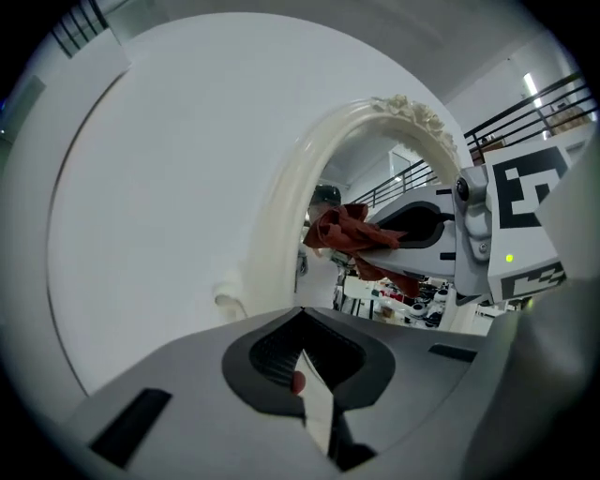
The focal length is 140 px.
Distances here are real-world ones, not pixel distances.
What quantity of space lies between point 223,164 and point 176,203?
72 mm

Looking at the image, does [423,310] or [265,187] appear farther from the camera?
[423,310]

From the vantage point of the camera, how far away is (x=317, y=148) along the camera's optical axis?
0.148 m

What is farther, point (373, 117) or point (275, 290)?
point (373, 117)

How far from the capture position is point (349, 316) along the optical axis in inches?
3.45

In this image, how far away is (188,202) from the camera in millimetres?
132

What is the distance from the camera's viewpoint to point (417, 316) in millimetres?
2024

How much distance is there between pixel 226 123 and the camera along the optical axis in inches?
5.56

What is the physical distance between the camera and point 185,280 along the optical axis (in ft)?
0.419

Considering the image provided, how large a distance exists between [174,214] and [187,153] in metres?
0.079

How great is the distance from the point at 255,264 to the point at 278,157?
12.0 centimetres

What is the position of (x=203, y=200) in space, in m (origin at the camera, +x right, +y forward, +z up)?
(-0.107, 0.134, 0.042)

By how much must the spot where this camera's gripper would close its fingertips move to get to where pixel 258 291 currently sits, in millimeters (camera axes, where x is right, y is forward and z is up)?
(-51, 23, 1)

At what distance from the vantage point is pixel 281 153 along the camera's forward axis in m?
0.146

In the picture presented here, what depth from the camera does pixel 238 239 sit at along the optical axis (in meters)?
0.136

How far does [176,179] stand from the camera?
0.429ft

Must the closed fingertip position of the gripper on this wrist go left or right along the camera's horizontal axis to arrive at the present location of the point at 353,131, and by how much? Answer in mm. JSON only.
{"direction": "right", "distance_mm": 68}

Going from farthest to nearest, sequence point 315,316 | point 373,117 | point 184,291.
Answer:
point 373,117, point 184,291, point 315,316

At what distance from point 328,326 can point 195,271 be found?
0.142 meters

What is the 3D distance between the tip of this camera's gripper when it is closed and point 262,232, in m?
0.080

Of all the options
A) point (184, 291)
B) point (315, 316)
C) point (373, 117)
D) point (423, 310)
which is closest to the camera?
point (315, 316)

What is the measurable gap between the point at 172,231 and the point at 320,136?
0.677ft

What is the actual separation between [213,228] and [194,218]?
27 millimetres

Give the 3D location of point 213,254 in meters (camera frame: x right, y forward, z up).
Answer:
(-0.092, 0.133, -0.017)

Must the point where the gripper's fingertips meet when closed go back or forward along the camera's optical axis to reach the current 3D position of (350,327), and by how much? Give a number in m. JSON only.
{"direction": "back", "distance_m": 0.038}

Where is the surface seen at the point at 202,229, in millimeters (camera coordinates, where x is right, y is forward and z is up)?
(-106, 132, 10)

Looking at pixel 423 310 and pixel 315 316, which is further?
pixel 423 310
